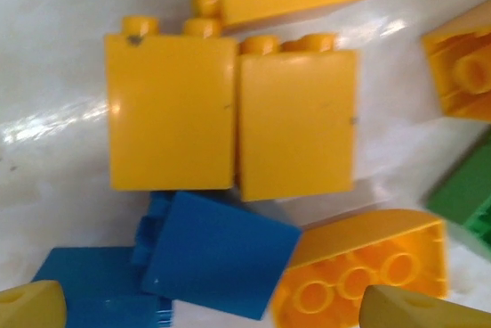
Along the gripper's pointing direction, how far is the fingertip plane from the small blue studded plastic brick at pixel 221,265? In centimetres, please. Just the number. 0.9
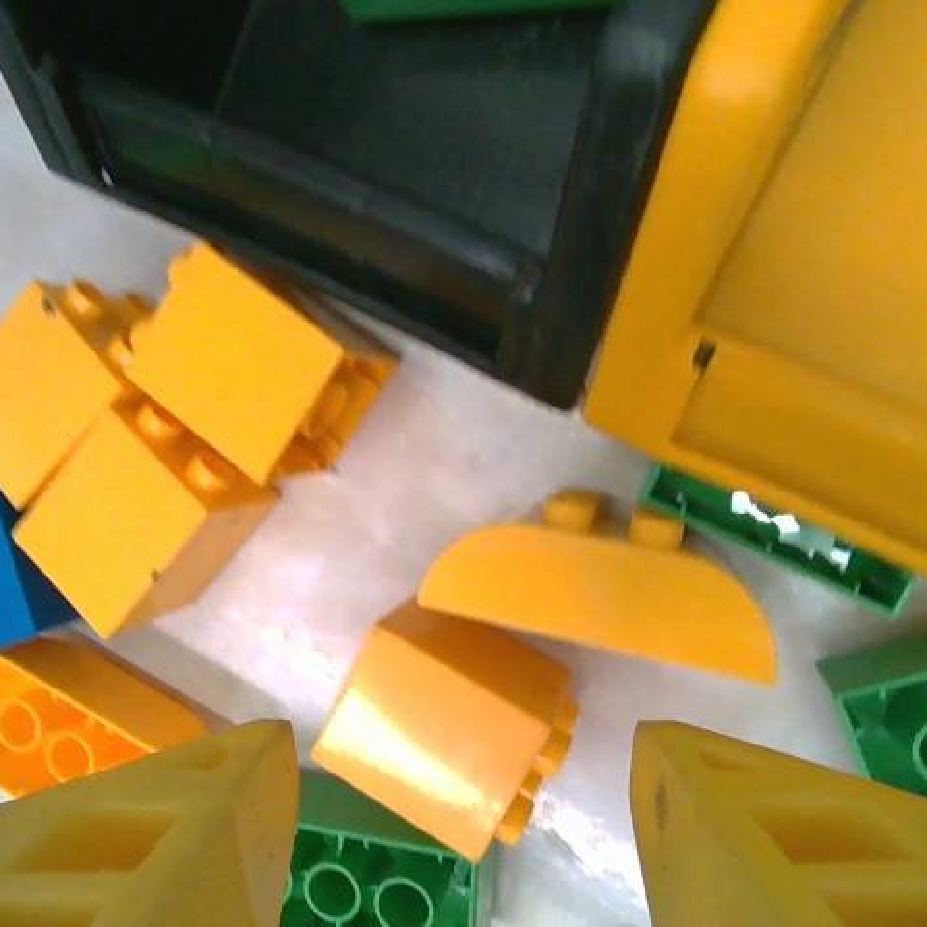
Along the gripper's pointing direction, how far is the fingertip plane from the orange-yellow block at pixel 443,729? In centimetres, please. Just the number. 3.8
